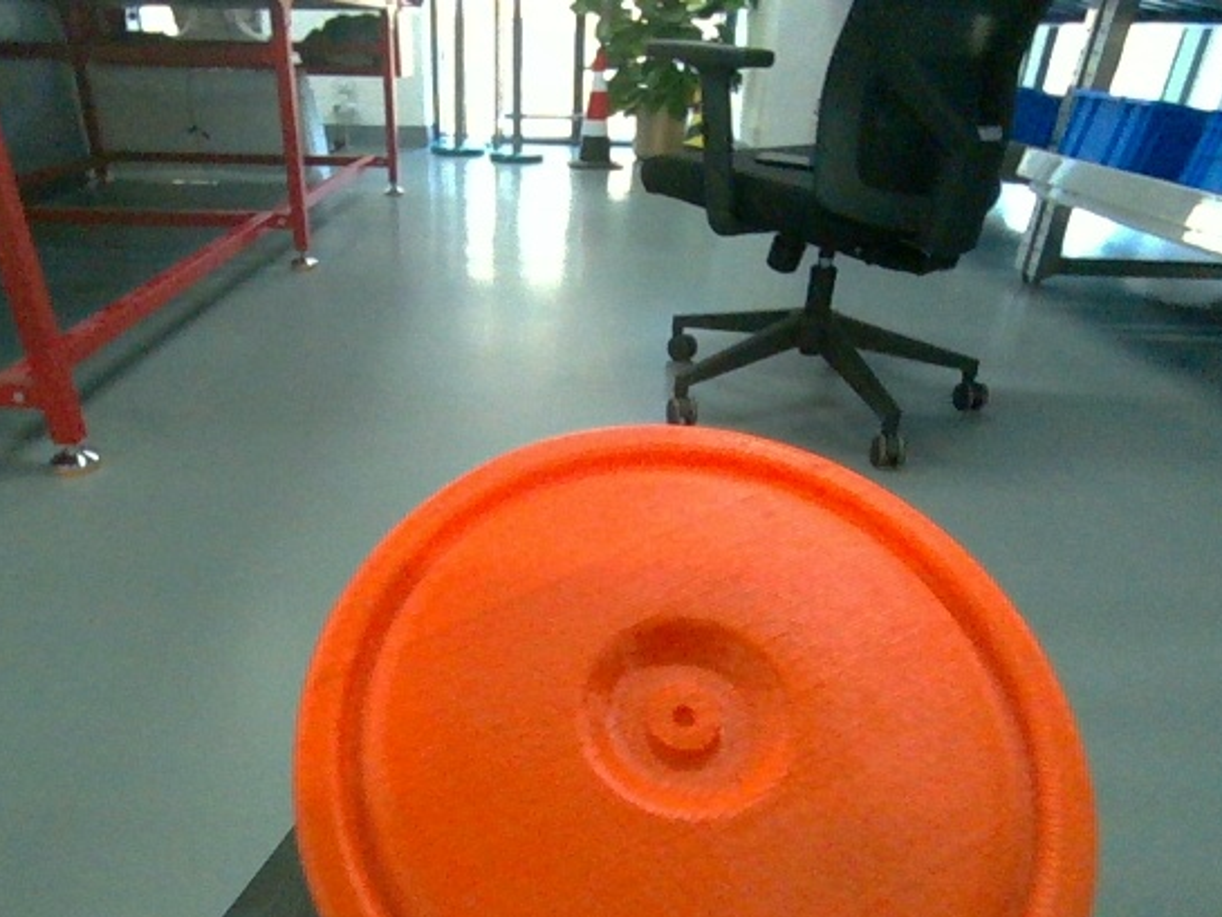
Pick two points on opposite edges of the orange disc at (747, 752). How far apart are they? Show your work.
True span ≈ 5.5 cm
Endpoints: (297, 752), (1081, 752)
Span in the image = 1081 − 297 = 784 px
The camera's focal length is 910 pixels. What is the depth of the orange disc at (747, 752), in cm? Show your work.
Distance from the camera = focal length × true span / span in the image = 910 × 5.5 / 784 = 6.4 cm
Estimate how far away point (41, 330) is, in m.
1.347
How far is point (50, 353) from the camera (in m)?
1.372
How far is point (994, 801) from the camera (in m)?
0.061
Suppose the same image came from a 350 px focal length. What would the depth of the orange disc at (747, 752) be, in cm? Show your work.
Distance from the camera = focal length × true span / span in the image = 350 × 5.5 / 784 = 2.5 cm
